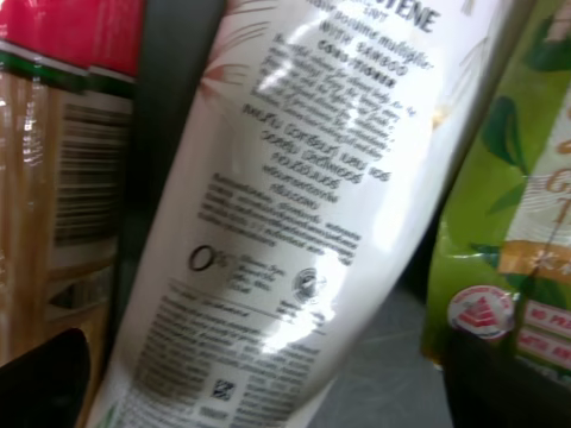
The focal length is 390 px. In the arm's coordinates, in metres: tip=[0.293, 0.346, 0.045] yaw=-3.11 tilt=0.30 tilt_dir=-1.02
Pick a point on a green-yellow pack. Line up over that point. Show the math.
Green-yellow pack: at (538, 268)
Where the gripper would land: (259, 351)
Offset right in the image ≈ 0.060 m
Offset up in the image ≈ 0.025 m
Image right, in the arm's axes = (cos(yaw), sin(yaw)) = (cos(-3.11), sin(-3.11)) = (-1.000, -0.032)
Image up, in the arm's axes = (-sin(yaw), cos(yaw)) = (0.032, -1.000)
Move = offset right × image right + offset up × image up = 0.060 × (-1.000, -0.032) + 0.025 × (0.032, -1.000) = (-0.059, -0.027) m
New position = tip + move = (0.293, 0.346) + (-0.059, -0.027) = (0.234, 0.319) m
Distance to move = √((-0.059)² + (-0.027)²) = 0.065 m
Lined up already (within 0.02 m)? 0.065 ≥ 0.02, so no
